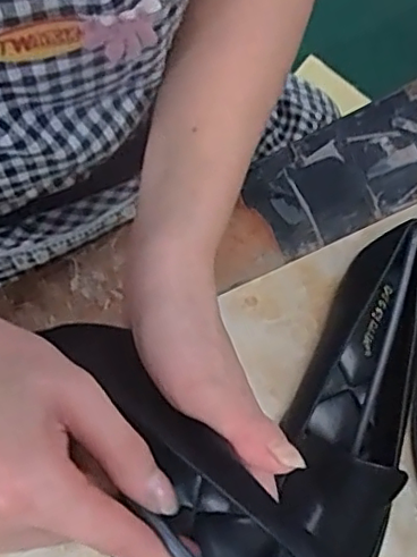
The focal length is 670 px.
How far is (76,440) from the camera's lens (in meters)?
0.253

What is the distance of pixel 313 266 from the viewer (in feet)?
1.464

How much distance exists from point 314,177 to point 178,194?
0.174 metres

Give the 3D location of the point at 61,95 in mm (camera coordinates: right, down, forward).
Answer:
(-65, -80, 309)

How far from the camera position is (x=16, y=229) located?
428mm

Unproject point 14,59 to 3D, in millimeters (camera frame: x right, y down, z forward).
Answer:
(-74, -83, 271)

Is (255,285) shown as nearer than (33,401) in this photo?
No

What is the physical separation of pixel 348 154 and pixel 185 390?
0.266m

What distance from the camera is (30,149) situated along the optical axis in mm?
318

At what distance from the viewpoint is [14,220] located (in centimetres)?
42.7

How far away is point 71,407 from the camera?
251 millimetres

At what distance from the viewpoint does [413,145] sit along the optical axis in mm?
479

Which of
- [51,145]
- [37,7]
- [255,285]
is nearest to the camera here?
[37,7]

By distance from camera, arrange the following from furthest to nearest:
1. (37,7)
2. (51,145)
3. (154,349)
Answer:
1. (51,145)
2. (154,349)
3. (37,7)

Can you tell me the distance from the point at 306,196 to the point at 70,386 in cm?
26.6

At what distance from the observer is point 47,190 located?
1.204 feet

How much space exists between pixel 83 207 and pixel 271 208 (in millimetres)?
128

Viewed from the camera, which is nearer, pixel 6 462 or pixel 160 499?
pixel 6 462

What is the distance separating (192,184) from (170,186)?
0.040ft

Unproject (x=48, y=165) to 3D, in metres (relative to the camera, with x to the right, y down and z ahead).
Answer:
(-0.077, -0.054, 0.336)

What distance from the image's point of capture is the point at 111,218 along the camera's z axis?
0.456 m

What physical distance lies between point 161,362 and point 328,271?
0.626 feet
